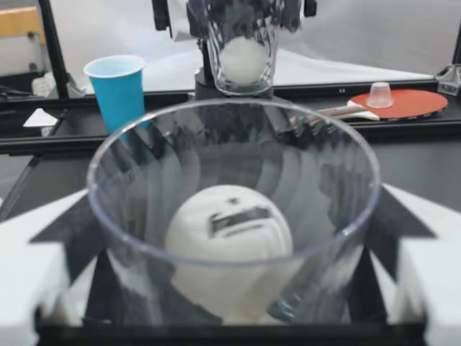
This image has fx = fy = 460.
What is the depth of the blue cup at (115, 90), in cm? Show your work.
True size ≈ 7.7 cm
Endpoints: (96, 98), (141, 80)
Apparent size = √((141 - 96)² + (98 - 80)²) = 48 px
Depth = focal length · true size / apparent size = 460 · 7.7 / 48 = 73.8 cm
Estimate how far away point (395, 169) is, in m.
0.643
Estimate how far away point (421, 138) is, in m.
0.722
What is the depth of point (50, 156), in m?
0.712
